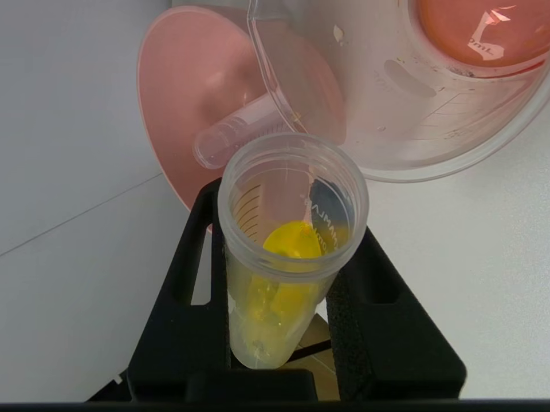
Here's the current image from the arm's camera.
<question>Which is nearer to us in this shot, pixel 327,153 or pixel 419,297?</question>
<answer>pixel 327,153</answer>
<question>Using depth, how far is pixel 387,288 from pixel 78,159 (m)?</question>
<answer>0.318</answer>
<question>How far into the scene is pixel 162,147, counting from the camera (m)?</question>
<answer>0.269</answer>
